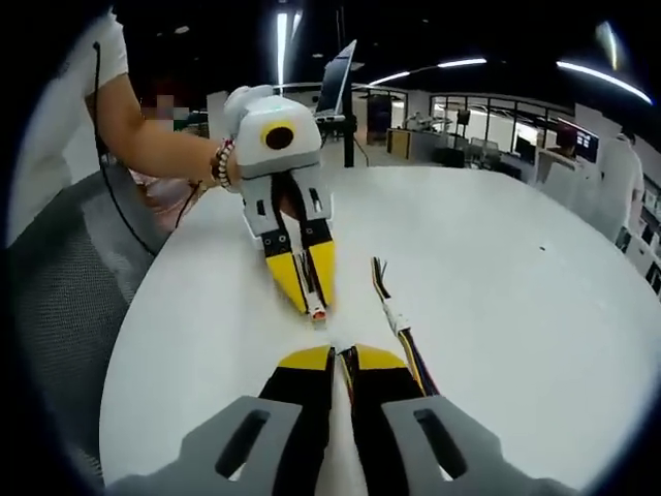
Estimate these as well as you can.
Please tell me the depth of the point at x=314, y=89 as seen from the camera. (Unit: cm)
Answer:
About 503.4 centimeters from the camera.
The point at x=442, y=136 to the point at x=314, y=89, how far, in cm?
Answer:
I'd say 382.1 centimeters.
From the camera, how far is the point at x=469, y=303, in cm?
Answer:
Estimated at 17.4 centimeters.
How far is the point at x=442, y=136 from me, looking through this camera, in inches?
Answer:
Maybe 163.5 inches.
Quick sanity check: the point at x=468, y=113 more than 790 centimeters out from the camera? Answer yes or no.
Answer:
no
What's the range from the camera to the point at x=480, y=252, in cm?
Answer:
About 24.2 centimeters.
